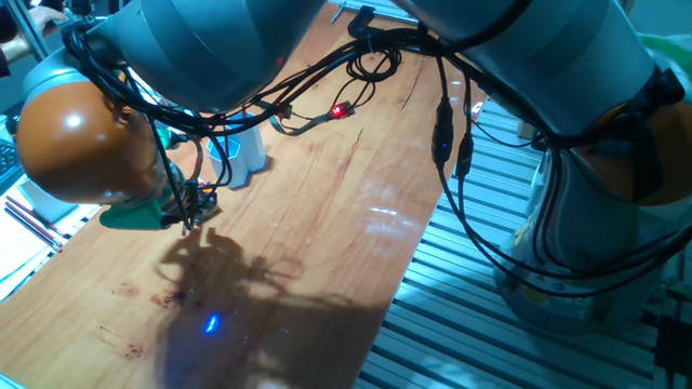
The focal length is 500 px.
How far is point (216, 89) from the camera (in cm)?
44.9
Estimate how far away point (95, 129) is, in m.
0.478
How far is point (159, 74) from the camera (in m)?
0.436
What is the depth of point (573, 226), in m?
0.661
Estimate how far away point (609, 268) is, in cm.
66.3
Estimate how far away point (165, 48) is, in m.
0.424
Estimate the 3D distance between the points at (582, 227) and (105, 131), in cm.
58.2
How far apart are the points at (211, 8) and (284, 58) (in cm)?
8.4
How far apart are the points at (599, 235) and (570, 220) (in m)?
0.039
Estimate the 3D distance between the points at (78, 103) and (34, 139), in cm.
5.3
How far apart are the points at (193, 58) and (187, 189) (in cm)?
37.2
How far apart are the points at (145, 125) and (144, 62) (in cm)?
13.0
